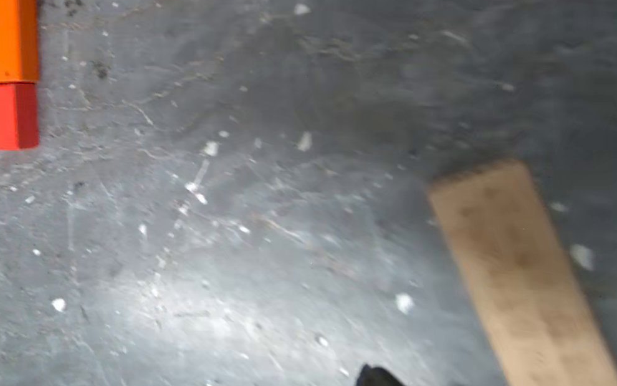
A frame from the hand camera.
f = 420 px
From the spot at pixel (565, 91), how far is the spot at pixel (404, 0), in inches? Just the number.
2.1
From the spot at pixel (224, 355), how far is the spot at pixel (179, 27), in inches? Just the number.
5.2
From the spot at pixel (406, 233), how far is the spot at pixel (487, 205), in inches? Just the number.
1.1
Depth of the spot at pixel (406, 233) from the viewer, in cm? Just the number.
16.6
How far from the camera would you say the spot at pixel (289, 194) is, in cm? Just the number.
16.8
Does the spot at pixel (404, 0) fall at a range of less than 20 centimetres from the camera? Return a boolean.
true
